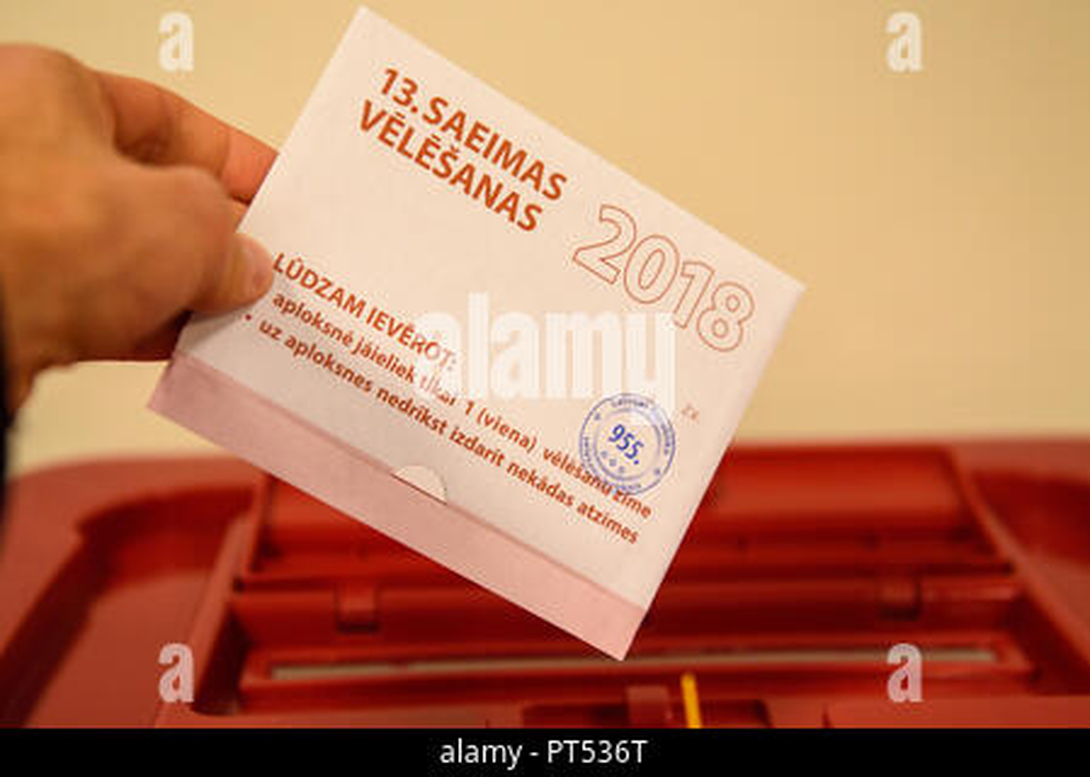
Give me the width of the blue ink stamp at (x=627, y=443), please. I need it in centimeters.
4.0 centimeters
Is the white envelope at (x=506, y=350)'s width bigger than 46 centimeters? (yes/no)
no
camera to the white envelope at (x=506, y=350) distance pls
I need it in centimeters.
43.7 centimeters
